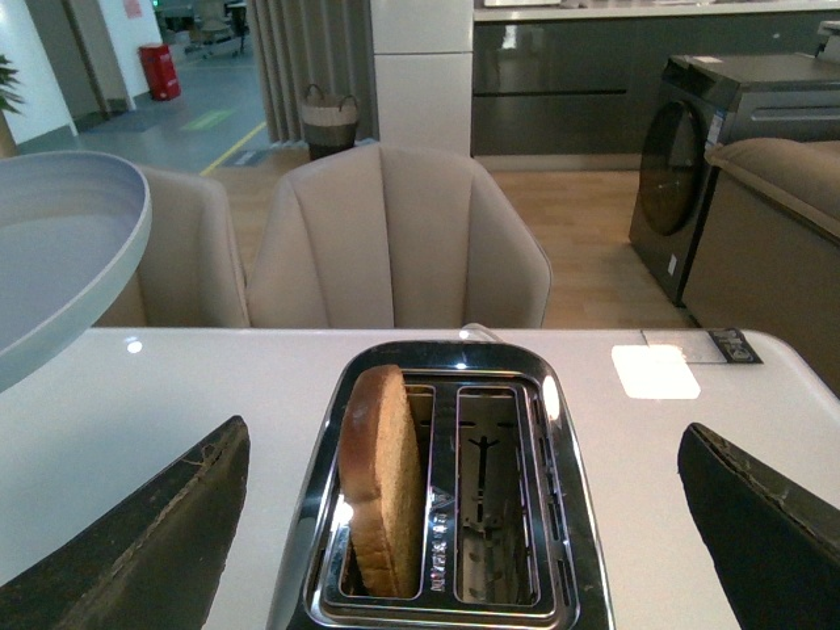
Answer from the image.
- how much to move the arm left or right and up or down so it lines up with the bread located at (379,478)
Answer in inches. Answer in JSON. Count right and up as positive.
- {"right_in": -1.1, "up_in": -4.5}
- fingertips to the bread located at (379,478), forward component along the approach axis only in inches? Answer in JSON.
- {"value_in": 3.8}
